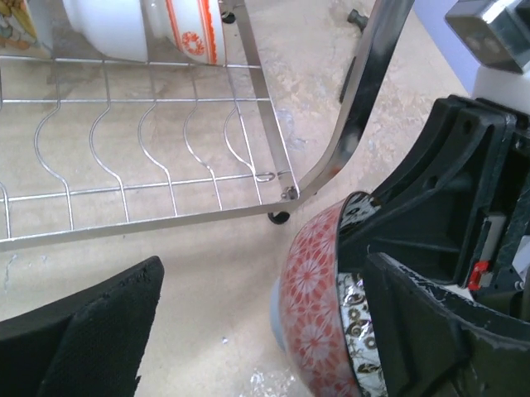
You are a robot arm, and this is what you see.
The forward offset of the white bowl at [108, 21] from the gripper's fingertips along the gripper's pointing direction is 19.8 cm.
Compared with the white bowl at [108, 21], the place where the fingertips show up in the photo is lower.
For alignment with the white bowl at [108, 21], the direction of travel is left.
